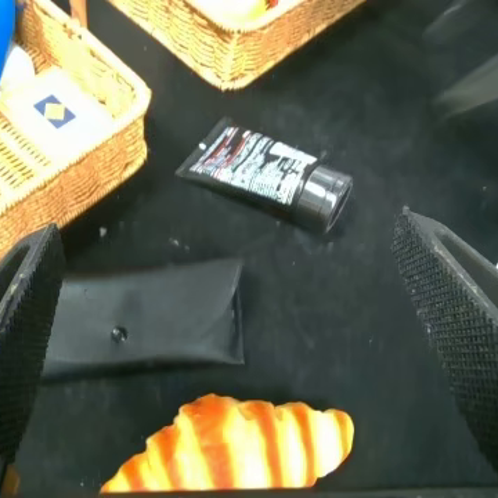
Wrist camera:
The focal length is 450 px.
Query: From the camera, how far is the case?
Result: Around 28.2 centimetres
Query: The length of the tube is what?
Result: Around 13.0 centimetres
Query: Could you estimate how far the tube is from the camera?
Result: Around 34.0 centimetres
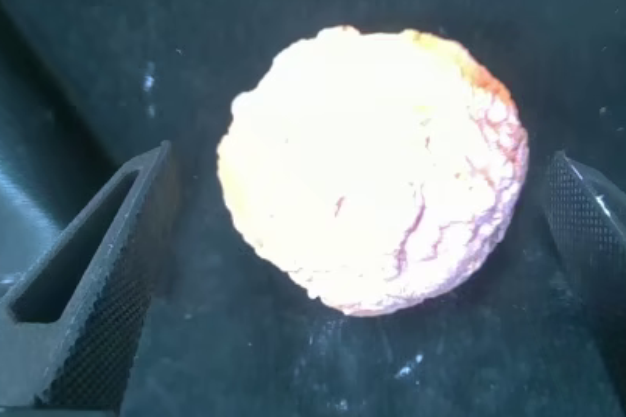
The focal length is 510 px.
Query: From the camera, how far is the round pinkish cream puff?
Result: Around 10.5 centimetres
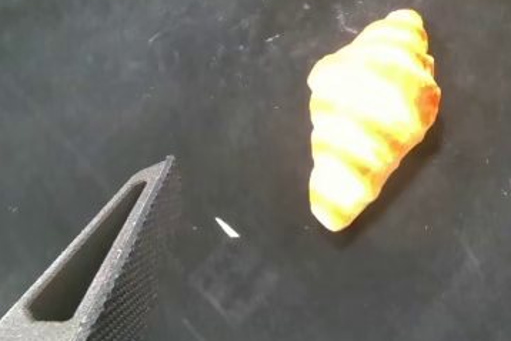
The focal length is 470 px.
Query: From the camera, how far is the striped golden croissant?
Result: Around 27.3 centimetres
